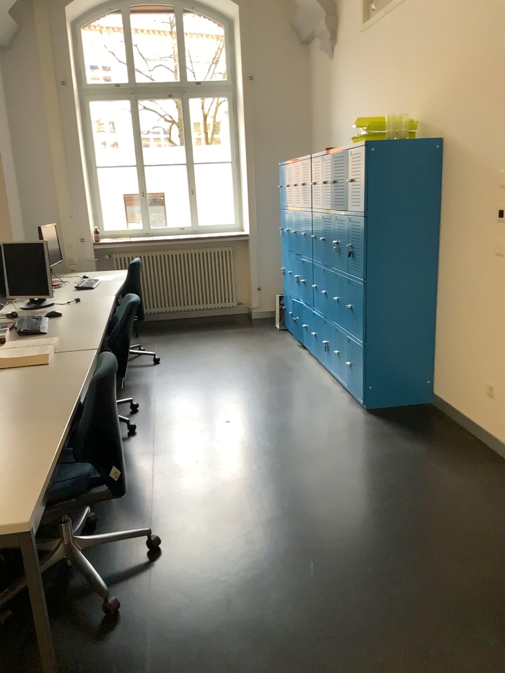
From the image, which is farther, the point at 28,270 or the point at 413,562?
the point at 28,270

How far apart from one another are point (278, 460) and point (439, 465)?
34.1 inches

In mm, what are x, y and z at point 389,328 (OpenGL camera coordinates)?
(918, 3, -3725)

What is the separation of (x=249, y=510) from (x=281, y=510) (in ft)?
0.49

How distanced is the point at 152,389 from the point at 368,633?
2779mm

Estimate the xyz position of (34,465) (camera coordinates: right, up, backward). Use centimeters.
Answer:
(-65, -41, -168)

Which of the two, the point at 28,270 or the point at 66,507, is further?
the point at 28,270

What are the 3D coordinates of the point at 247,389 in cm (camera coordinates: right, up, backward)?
(-3, -46, -430)

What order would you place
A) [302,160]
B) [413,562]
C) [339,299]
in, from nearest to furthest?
[413,562], [339,299], [302,160]

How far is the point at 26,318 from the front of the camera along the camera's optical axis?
352 centimetres

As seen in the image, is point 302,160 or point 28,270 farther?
point 302,160

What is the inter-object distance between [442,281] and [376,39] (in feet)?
6.56

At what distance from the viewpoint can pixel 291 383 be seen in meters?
4.37

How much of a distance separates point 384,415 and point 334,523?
1310 millimetres

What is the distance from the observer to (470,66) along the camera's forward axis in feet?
9.89

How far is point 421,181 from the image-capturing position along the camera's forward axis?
353cm

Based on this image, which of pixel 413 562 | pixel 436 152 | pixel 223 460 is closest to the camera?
pixel 413 562

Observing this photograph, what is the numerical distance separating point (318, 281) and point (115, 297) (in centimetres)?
160

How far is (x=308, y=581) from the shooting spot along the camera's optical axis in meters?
2.16

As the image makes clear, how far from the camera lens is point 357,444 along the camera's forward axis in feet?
10.8

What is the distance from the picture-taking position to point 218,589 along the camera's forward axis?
2.14 m

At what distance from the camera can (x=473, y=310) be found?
325cm

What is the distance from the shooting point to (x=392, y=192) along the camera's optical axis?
138 inches
